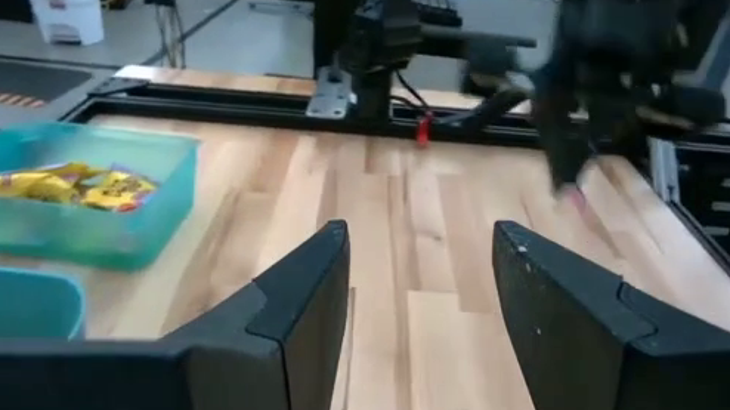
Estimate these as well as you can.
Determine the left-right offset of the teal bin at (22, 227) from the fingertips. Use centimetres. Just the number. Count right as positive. -29.8
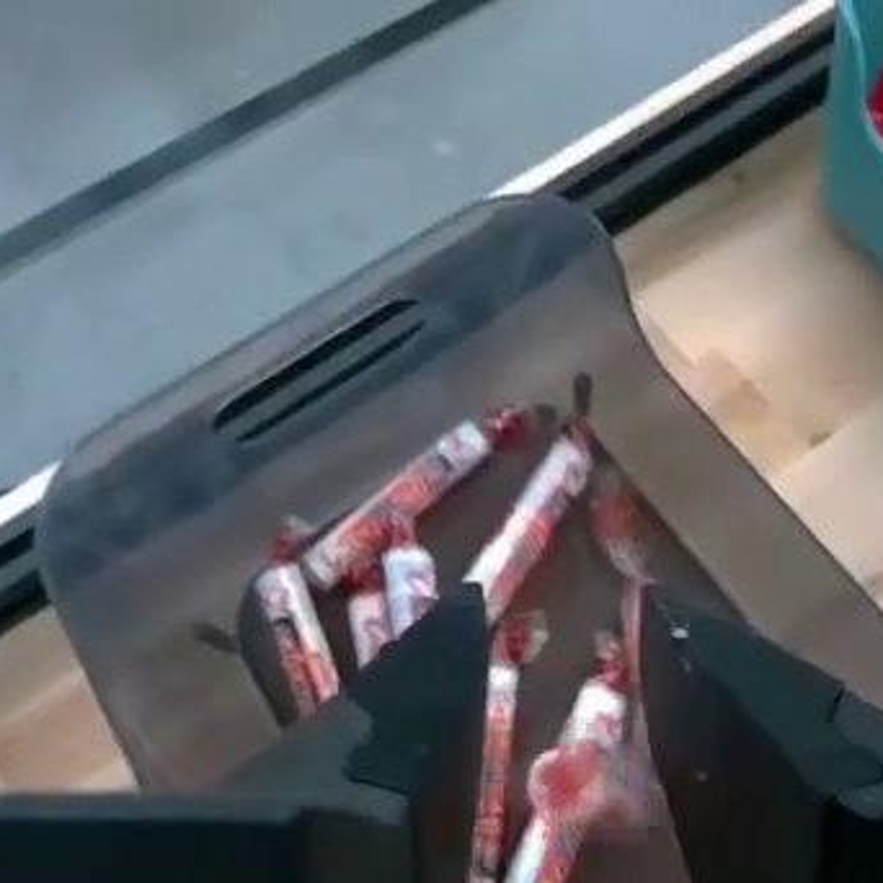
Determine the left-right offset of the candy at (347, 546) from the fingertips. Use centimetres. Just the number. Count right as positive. -4.9
